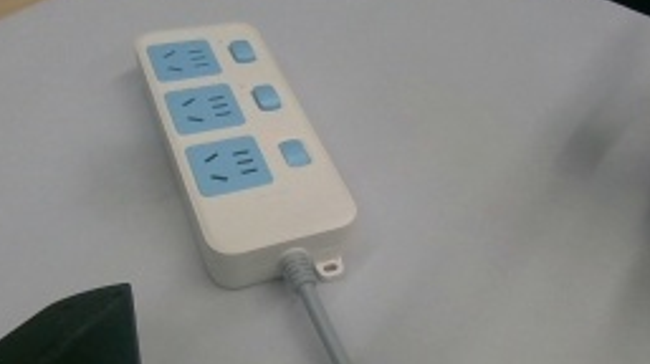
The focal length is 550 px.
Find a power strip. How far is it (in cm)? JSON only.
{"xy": [269, 200], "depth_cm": 24.9}
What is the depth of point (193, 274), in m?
0.256
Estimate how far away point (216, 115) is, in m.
0.276
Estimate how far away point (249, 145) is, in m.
0.267
